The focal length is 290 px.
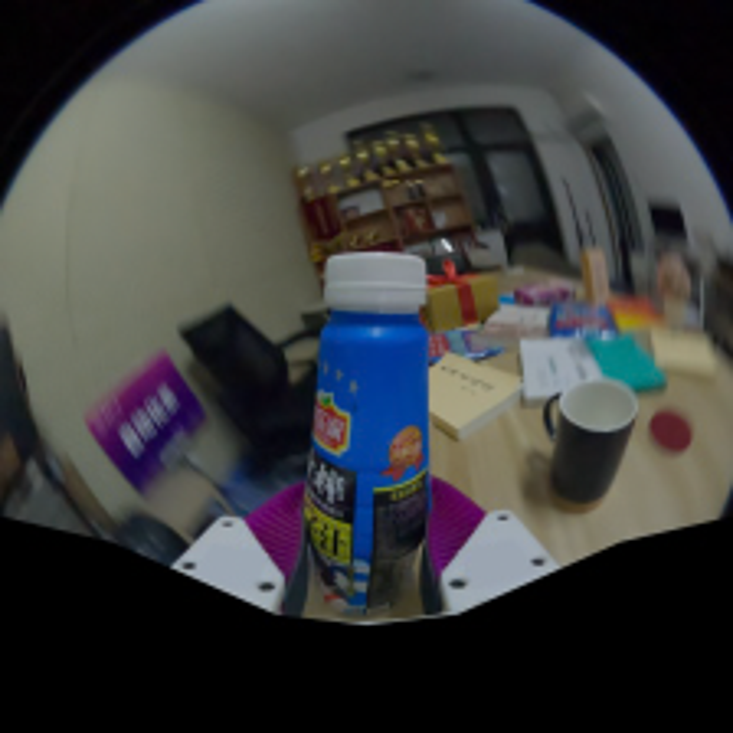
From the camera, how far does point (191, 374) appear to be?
1.324m

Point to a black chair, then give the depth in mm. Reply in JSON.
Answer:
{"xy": [237, 355], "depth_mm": 1292}

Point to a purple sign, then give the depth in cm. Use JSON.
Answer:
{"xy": [142, 413], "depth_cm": 92.4}

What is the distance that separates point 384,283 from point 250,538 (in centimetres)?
9.9

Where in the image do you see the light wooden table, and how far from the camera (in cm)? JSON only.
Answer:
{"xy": [492, 433], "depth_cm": 34.7}

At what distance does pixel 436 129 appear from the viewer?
2.429m

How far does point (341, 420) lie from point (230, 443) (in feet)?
5.618

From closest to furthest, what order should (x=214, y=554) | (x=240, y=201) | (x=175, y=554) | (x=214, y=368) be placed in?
1. (x=214, y=554)
2. (x=175, y=554)
3. (x=214, y=368)
4. (x=240, y=201)

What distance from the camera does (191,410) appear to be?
47.64 inches

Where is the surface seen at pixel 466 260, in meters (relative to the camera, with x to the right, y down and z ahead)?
(0.981, -1.050, 2.616)

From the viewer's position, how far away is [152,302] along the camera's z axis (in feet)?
3.587

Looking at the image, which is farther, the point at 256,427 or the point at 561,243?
the point at 561,243

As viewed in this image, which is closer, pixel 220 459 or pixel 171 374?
pixel 171 374

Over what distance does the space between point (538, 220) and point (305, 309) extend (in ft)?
9.733

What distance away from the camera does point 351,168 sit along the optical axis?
8.809ft

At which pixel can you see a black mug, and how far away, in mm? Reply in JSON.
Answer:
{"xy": [593, 436], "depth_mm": 160}

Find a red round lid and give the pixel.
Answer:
(669,427)

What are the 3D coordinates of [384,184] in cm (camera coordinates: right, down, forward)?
(17.6, -195.6, 266.2)

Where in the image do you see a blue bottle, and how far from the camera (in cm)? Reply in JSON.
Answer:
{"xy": [371, 410], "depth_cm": 8.9}

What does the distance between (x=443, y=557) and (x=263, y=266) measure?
239.4cm

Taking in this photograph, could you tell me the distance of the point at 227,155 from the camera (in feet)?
5.385

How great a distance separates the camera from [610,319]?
47.2 centimetres

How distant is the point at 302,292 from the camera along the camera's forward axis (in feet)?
8.981
